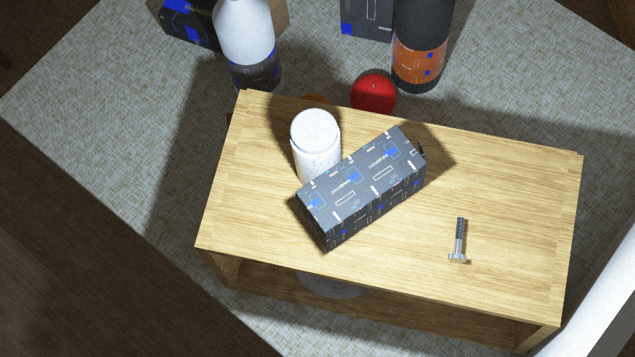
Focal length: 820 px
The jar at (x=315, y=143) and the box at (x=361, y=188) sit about 8.4 cm from each other.
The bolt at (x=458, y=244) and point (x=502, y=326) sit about 28.0 cm from each other.
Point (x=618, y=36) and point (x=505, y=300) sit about 146.1 cm from each other.
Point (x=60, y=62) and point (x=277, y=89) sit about 40.7 cm from each other.
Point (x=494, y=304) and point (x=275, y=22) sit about 65.5 cm from each other.
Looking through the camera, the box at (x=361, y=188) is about 100.5 cm away.
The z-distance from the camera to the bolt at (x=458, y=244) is 105.8 cm.
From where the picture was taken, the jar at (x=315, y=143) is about 97.4 cm away.
